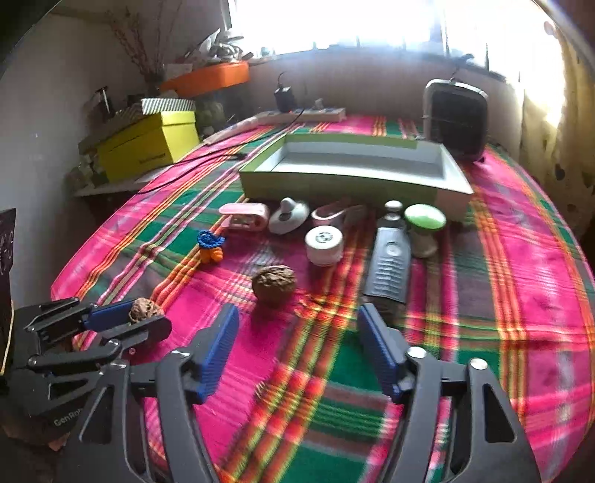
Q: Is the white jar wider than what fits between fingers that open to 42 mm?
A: No
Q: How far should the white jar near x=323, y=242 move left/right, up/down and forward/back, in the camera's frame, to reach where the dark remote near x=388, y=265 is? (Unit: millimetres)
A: right by 39; down by 15; back by 27
